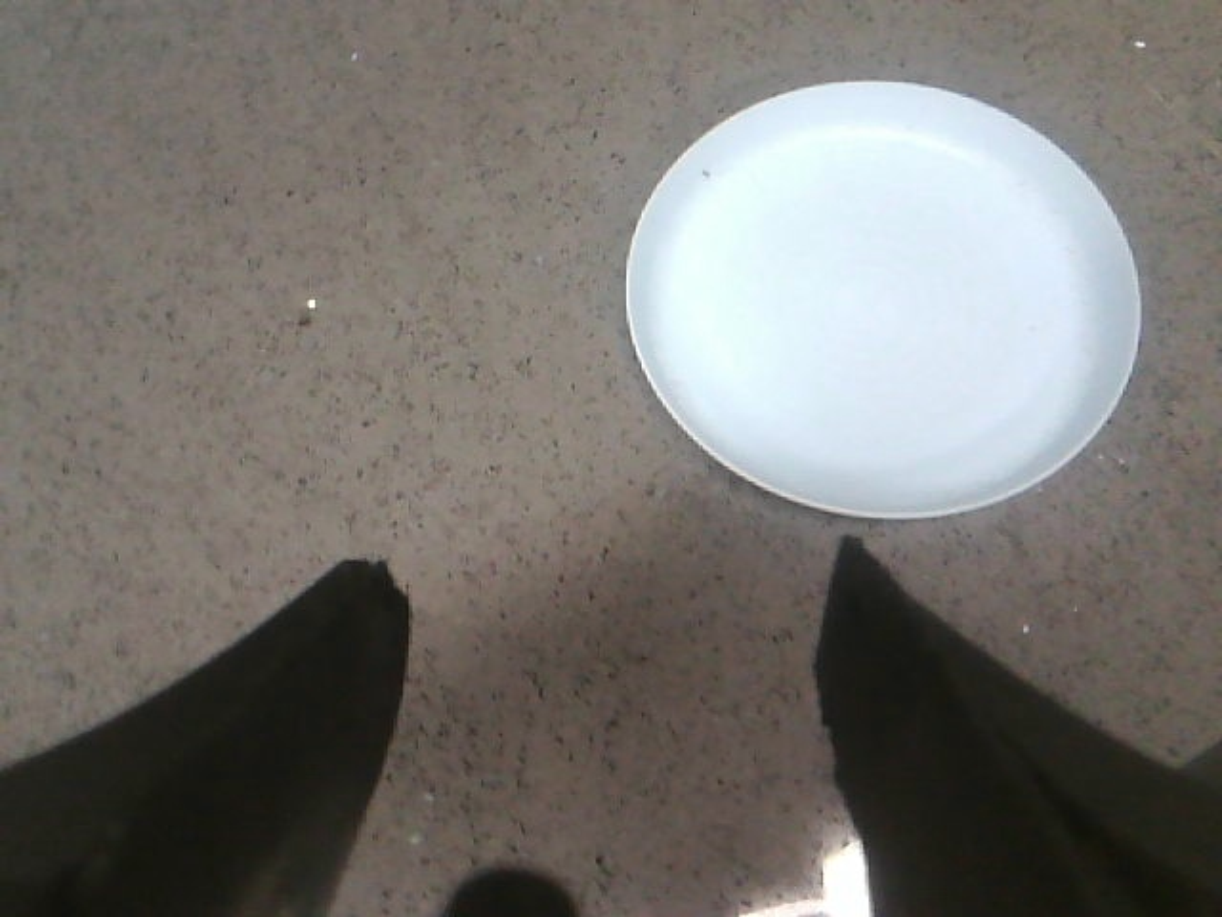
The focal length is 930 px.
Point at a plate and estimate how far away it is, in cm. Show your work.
Location: (884, 297)
Edge pixels: (627, 299), (1138, 299)
Apparent size = 1138 - 627 = 511 px
Actual size: about 18.1 cm
Distance from the camera = focal length * actual size / apparent size = 930 * 18.1 / 511 = 32.9 cm
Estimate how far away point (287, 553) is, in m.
0.343
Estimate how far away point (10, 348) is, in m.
0.386
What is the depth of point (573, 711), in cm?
31.3
